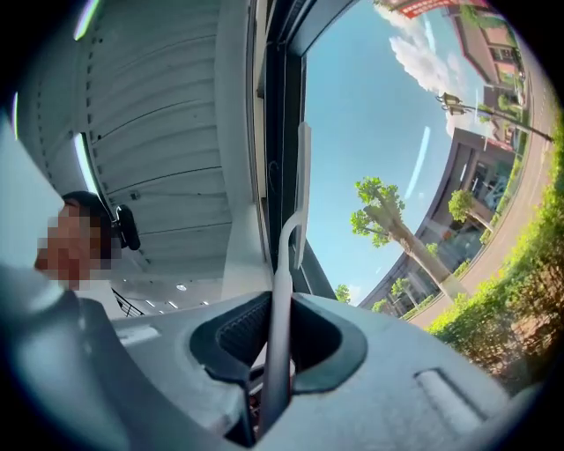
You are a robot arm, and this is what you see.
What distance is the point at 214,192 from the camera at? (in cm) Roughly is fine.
It's roughly 134 cm from the lens.

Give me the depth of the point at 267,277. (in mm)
The depth is 558 mm.

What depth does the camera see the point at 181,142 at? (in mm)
974 mm or so.

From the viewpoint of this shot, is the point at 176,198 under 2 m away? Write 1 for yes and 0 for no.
1

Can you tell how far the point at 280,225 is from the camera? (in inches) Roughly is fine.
Maybe 19 in.

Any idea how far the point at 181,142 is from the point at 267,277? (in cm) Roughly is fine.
Approximately 144 cm.

